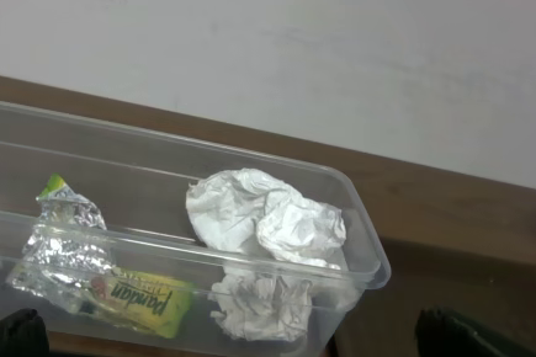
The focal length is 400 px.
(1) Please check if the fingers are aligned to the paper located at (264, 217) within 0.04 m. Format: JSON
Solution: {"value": false}
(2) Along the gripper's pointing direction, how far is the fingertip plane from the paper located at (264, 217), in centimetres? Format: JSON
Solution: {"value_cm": 20.2}
